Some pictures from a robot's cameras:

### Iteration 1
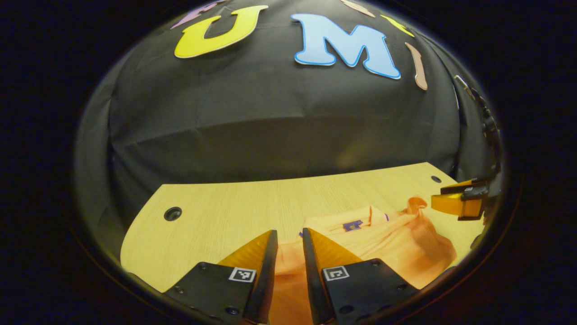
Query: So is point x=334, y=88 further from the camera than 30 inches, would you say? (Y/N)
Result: N.
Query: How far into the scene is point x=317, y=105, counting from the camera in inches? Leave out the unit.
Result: 14.8

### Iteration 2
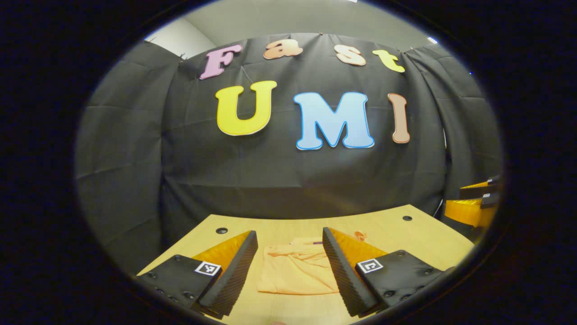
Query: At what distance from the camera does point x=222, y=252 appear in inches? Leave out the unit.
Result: 3.4
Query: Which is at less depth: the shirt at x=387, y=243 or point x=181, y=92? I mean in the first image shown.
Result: shirt at x=387, y=243
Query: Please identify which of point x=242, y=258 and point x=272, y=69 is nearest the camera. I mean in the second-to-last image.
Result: point x=242, y=258
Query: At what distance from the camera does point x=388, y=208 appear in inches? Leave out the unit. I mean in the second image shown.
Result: 27.8
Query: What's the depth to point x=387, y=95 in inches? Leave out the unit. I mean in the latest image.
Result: 25.6
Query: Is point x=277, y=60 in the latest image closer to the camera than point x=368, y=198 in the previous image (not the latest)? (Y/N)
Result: N.
